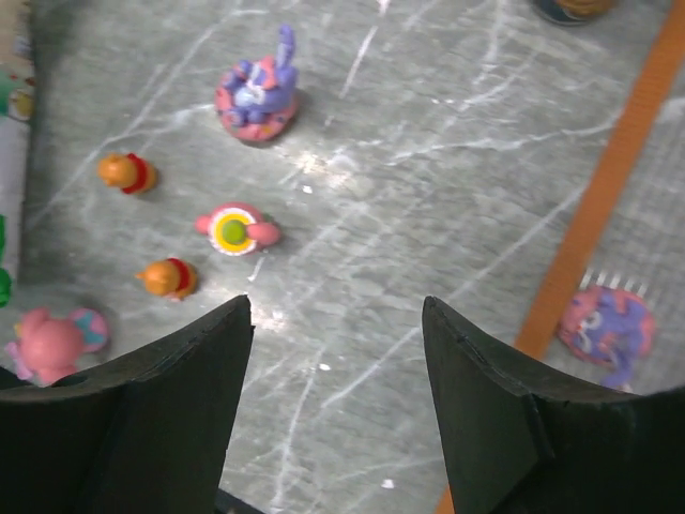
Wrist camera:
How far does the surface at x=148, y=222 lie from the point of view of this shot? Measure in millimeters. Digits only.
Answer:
348
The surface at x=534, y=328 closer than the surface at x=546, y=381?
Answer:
No
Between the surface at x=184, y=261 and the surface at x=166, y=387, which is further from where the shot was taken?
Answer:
surface at x=184, y=261
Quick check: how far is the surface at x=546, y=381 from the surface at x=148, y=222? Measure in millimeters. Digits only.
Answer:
344
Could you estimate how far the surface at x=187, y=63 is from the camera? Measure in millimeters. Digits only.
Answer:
341
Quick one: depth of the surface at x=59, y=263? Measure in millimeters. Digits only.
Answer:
355
